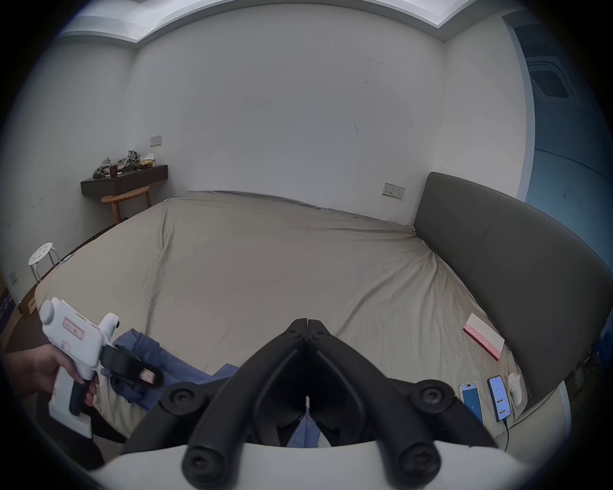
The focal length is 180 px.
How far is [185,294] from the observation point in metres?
0.446

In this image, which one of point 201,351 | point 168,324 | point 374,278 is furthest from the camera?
point 374,278

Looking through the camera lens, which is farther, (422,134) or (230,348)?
(422,134)

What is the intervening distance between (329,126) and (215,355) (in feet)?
4.600

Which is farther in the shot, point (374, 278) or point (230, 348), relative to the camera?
point (374, 278)

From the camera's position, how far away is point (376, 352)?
387 mm

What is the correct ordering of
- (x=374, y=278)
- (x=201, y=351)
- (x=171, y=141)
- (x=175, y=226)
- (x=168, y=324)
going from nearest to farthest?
(x=201, y=351) → (x=168, y=324) → (x=374, y=278) → (x=175, y=226) → (x=171, y=141)

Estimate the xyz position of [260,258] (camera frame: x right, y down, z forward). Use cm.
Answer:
(-17.3, 5.0, 67.1)

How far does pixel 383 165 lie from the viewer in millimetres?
1213

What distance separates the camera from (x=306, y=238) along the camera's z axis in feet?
2.858

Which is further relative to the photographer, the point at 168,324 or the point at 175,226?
the point at 175,226

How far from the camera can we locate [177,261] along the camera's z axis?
0.561m

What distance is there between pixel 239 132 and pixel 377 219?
1294 millimetres

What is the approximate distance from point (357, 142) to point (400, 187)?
1.611 ft

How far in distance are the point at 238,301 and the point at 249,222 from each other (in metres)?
0.563

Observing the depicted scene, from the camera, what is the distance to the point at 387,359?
370 mm

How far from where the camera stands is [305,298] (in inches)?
20.94

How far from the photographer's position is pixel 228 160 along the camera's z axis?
127.6 cm

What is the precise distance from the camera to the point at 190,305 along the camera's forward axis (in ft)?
1.369

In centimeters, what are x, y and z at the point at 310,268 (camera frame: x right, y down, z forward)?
(1.6, 8.4, 66.9)

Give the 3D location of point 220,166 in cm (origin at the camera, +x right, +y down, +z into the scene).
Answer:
(-70.6, -65.4, 129.7)

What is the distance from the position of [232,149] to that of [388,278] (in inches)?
54.60

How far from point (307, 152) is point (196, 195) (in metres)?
0.941
